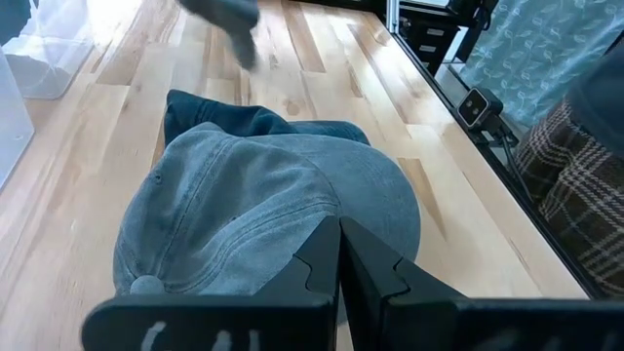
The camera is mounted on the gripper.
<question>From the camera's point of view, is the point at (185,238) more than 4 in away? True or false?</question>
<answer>True</answer>
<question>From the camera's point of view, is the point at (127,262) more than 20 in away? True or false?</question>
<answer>False</answer>
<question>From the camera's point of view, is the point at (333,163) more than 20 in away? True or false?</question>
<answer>False</answer>
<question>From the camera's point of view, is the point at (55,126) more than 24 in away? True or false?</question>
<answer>False</answer>
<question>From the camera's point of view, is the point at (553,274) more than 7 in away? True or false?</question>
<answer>True</answer>
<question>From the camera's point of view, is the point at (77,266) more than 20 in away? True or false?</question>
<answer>False</answer>
